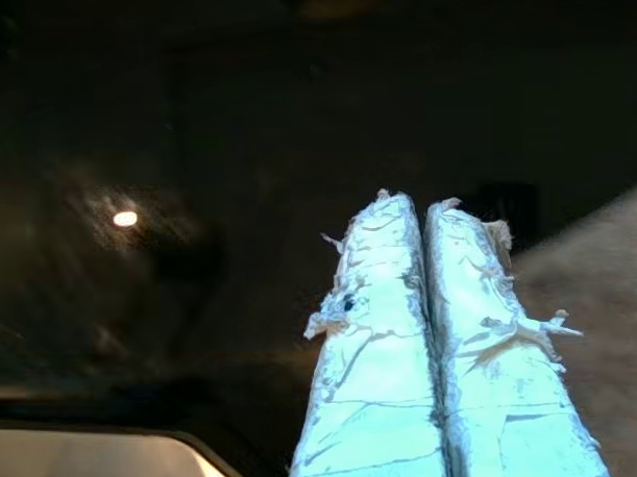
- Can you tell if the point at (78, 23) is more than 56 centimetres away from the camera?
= nope
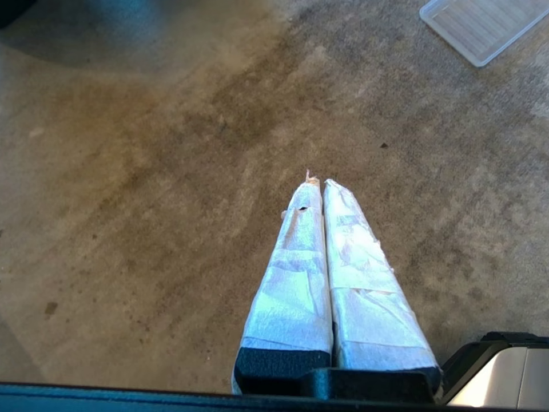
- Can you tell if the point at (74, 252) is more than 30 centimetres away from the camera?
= yep
